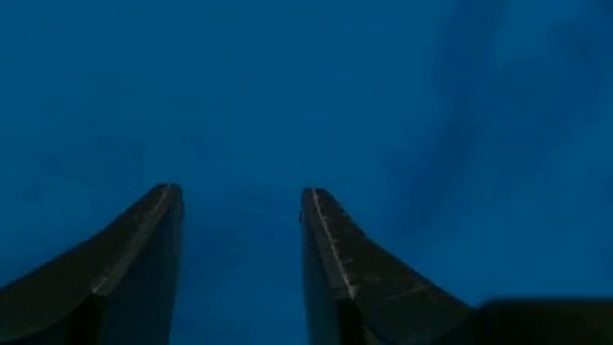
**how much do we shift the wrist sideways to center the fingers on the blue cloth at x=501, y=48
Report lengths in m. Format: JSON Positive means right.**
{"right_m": 0.128}

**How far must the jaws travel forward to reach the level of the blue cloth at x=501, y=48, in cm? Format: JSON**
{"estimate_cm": 16.2}

